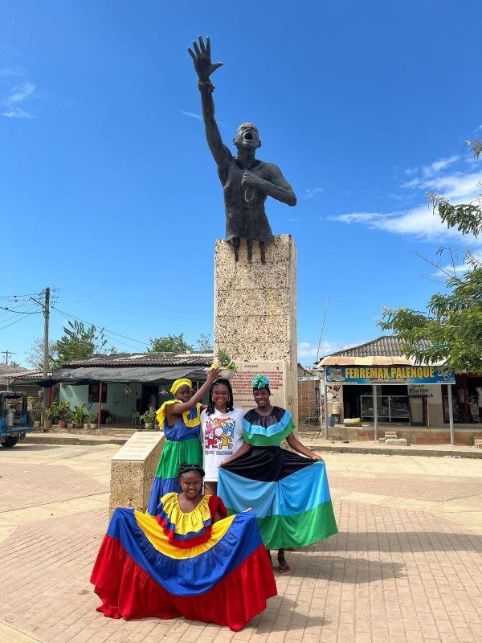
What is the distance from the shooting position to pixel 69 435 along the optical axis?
19562 mm

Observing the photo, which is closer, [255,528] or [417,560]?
[255,528]

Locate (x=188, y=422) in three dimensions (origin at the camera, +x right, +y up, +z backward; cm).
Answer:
(-48, -92, -463)

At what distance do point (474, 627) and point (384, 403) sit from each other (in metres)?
16.2

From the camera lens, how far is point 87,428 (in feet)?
66.2

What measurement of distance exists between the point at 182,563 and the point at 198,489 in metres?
0.49

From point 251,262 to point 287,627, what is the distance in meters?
3.90

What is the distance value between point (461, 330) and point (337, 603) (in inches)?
135

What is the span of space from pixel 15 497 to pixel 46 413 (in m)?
13.8

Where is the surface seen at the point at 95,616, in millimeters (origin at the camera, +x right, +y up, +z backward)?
(-1029, -2083, -3602)

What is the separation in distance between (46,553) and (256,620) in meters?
2.71

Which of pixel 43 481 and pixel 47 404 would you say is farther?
pixel 47 404

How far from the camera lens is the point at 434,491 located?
29.3ft

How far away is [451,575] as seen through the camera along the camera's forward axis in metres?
4.46

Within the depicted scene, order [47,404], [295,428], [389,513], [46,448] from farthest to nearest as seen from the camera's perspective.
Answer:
1. [47,404]
2. [46,448]
3. [389,513]
4. [295,428]

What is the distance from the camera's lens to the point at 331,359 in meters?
18.1

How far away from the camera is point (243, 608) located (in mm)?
3332

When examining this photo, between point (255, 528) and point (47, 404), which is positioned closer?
point (255, 528)

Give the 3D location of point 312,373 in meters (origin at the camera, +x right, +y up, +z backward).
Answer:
(3.26, -2.35, -23.14)

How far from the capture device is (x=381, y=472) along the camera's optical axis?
1147 centimetres

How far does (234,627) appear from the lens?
331cm

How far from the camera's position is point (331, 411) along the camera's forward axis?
19.2 m

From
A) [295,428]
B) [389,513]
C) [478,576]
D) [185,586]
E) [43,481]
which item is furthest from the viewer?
[43,481]
